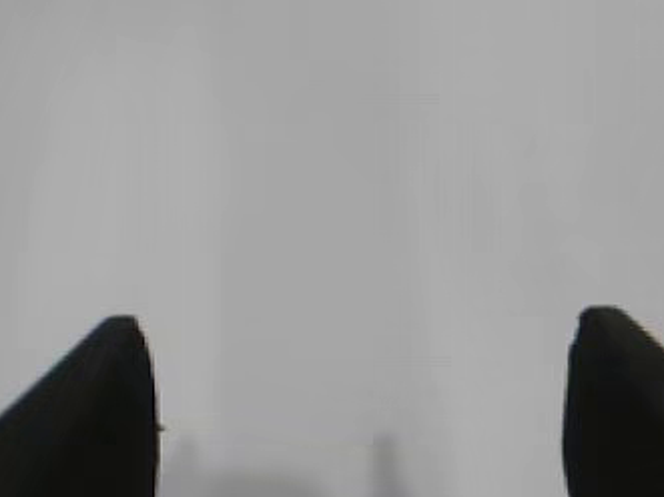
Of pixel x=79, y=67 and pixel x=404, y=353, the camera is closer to pixel x=404, y=353.
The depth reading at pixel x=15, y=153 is 0.335 m.
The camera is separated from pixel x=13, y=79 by 0.352 m.
